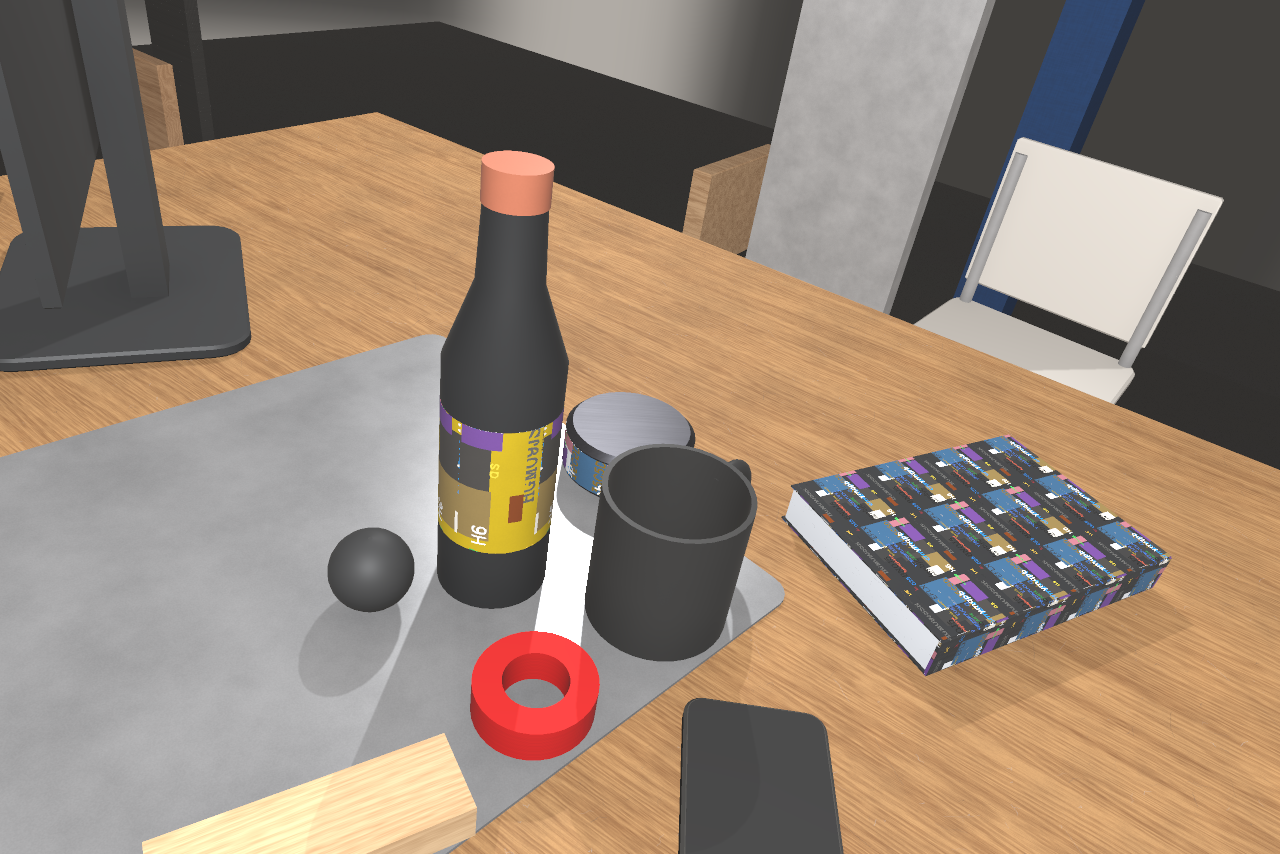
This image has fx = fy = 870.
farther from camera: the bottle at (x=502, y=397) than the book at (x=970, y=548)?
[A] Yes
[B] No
B
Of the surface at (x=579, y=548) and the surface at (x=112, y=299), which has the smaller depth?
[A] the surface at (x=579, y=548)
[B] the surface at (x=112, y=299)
A
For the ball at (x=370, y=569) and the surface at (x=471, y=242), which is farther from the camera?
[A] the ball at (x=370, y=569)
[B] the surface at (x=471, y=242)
B
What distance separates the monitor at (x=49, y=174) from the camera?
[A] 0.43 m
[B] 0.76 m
A
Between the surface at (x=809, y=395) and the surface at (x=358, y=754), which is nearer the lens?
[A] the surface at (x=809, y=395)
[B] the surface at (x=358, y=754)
B
